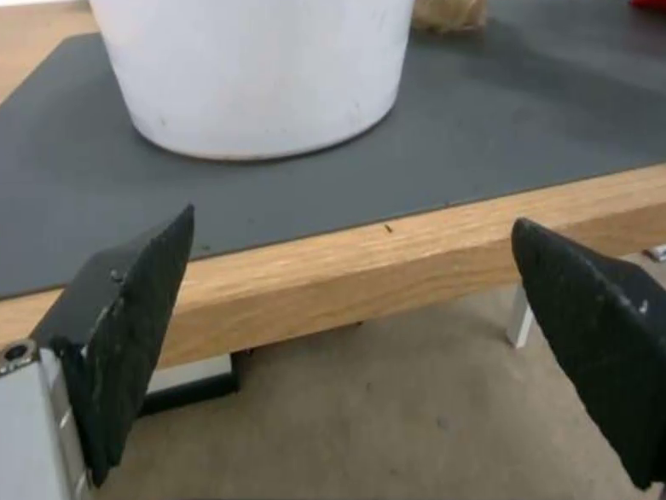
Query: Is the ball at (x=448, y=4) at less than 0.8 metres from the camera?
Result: Yes
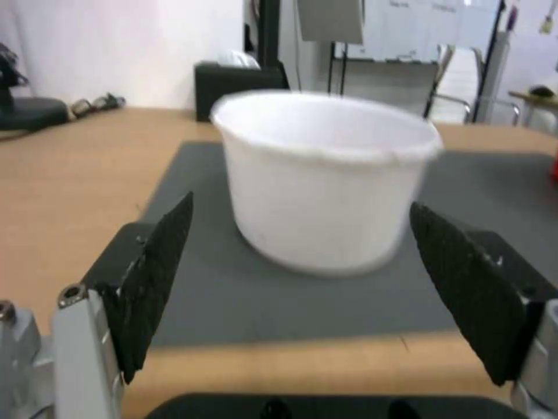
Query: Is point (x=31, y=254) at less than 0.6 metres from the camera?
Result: Yes
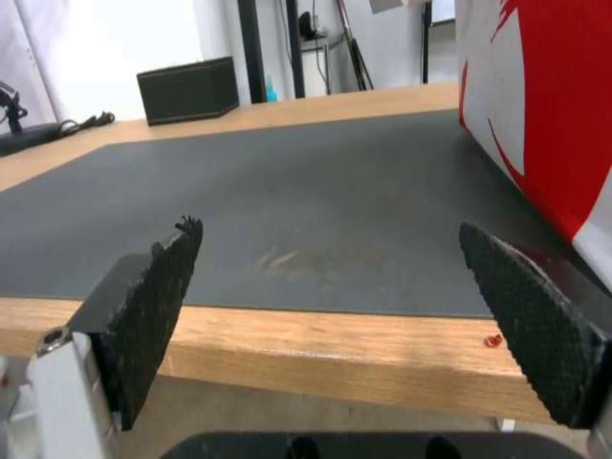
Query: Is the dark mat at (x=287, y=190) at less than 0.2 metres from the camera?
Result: No
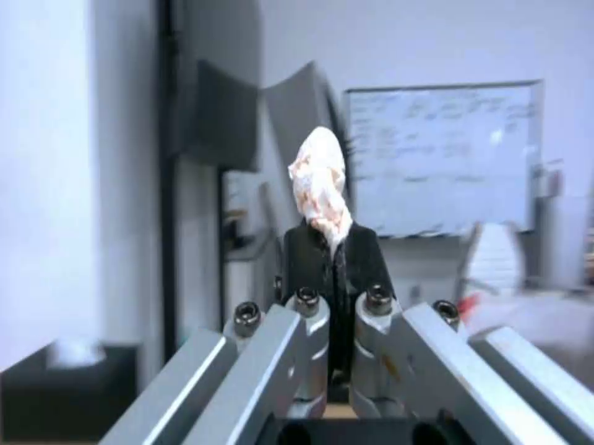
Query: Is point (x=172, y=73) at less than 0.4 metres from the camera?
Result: No
